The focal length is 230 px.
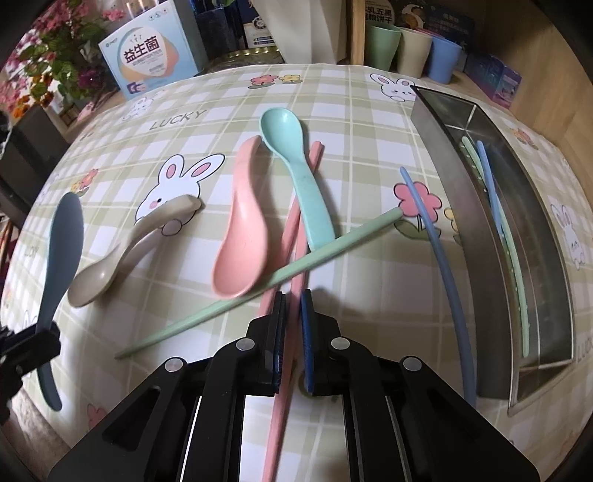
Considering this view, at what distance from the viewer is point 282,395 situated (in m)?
0.11

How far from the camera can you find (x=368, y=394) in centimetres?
5.4

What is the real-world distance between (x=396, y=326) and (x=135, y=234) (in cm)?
18.6

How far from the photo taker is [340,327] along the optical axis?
0.12 metres

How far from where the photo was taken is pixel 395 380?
0.06 metres

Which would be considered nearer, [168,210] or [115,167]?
[168,210]

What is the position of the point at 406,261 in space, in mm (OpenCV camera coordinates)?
(73, 10, 134)

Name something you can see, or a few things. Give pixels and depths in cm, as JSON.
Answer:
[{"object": "green-checked bunny tablecloth", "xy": [334, 96], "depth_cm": 23.0}]

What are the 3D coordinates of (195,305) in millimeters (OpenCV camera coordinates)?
(-62, 38, 133)

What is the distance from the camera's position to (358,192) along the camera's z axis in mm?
161

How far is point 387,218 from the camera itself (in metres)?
0.14

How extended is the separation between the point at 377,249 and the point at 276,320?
0.269 feet

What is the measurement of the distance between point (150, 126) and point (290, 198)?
265 mm

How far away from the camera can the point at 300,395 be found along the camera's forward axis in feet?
0.35

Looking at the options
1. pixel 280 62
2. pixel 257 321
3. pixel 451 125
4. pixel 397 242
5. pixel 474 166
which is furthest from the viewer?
pixel 280 62

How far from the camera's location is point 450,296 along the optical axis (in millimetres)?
120

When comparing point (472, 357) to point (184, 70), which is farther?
point (184, 70)

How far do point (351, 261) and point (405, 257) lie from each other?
37mm
